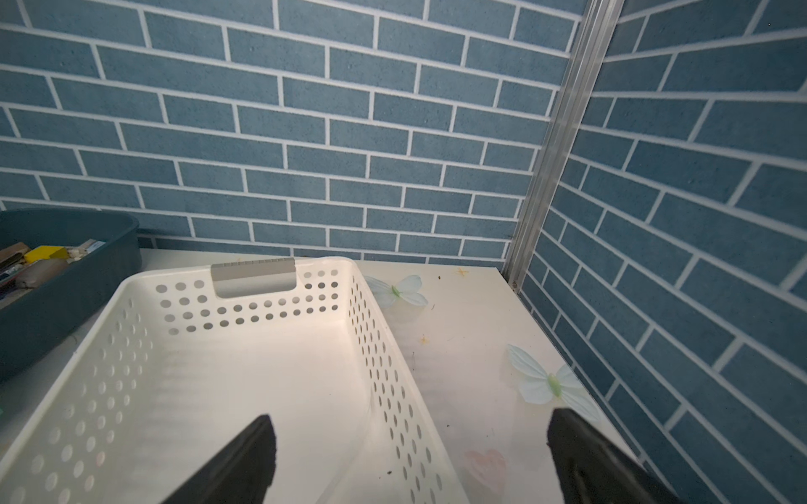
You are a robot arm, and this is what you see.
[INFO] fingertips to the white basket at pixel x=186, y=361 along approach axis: 6.1 inches
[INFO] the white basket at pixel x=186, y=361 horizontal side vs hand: left
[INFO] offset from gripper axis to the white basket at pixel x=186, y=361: 9.2 inches left, then 5.2 inches down
